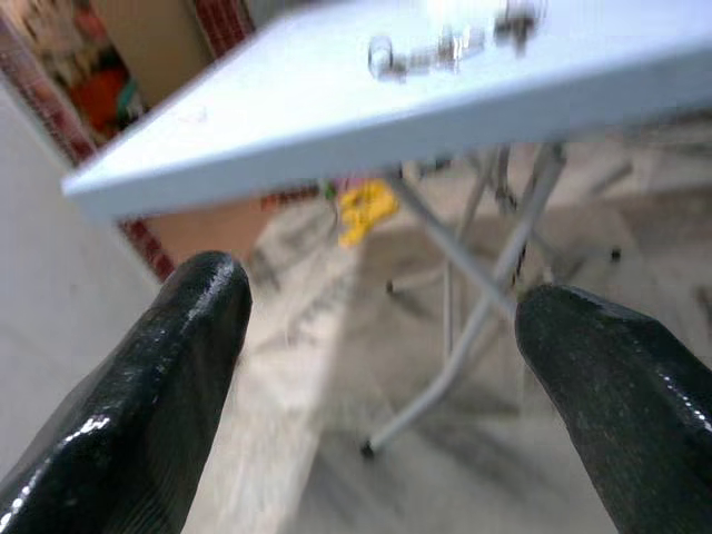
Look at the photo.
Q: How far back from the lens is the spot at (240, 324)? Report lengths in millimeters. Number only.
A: 100
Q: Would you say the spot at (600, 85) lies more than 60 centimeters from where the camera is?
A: No
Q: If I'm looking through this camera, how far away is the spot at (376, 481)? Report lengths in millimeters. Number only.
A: 867
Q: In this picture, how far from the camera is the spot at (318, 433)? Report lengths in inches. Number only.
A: 39.2
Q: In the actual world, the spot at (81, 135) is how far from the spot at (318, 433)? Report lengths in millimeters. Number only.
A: 791
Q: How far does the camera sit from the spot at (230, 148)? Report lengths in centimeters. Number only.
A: 39.2
